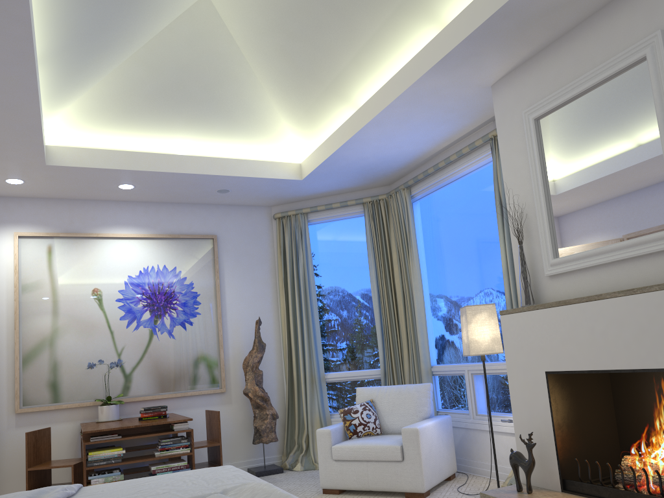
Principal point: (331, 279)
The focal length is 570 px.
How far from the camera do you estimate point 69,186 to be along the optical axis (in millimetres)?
4639

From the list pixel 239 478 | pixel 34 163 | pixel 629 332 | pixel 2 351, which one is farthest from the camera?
pixel 2 351

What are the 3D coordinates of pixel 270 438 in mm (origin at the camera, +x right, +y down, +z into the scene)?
(-536, 1384, 5023)

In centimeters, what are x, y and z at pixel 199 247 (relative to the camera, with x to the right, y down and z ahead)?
(-124, -30, 535)

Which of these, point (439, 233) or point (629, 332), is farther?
point (439, 233)

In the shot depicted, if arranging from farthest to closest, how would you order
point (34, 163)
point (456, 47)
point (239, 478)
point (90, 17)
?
point (34, 163), point (90, 17), point (456, 47), point (239, 478)

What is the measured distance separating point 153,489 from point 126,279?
128 inches

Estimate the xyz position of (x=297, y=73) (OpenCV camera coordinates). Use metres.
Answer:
(-0.25, -1.49, 4.14)

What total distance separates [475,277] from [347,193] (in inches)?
65.6

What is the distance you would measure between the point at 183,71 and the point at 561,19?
2.59 metres

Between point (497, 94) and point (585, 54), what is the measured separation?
64 cm

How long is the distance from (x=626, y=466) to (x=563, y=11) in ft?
7.29

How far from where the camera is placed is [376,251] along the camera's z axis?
5.28 metres

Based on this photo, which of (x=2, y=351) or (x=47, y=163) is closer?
(x=47, y=163)

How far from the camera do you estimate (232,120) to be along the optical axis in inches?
181

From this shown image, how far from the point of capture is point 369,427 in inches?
166

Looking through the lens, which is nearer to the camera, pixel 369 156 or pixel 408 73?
pixel 408 73

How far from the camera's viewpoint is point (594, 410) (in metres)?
3.10

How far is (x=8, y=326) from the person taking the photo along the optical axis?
461cm

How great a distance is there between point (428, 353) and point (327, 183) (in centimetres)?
174

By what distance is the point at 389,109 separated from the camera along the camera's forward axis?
370 cm

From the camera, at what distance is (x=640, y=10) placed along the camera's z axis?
8.49ft

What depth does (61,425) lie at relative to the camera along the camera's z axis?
183 inches
